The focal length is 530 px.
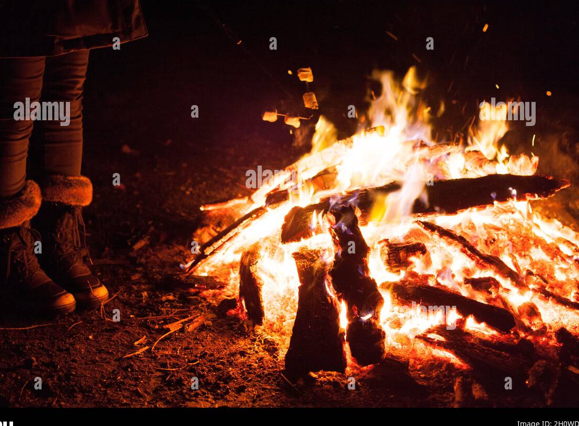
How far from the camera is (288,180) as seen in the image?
3801 mm

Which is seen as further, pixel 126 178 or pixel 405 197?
pixel 126 178

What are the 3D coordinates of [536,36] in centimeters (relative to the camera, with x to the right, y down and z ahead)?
(244, -174, 523)

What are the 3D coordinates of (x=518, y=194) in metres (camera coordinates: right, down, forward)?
(1.40, -0.11, 3.26)

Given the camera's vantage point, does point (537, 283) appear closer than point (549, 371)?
No

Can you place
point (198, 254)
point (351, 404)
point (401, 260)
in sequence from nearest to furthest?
point (351, 404)
point (401, 260)
point (198, 254)

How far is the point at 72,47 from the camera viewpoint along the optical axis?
268cm

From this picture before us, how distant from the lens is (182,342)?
2.91 metres

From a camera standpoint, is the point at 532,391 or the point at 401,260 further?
the point at 401,260

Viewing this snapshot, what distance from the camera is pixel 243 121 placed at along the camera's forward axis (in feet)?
22.5

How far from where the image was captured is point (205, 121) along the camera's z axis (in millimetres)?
6803

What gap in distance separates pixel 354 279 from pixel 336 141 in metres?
1.46

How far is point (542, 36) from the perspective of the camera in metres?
5.22

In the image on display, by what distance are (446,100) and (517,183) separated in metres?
2.37

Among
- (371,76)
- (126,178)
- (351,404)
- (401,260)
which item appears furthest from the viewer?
(371,76)

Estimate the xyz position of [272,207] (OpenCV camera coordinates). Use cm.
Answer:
(-11, -4, 345)

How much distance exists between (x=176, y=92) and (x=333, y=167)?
160 inches

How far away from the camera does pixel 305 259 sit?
2.94m

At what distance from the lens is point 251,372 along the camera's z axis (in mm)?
2604

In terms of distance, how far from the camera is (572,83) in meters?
5.07

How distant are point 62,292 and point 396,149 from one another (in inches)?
94.9

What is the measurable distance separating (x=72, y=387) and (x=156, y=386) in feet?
1.27

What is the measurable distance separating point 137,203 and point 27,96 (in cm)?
207
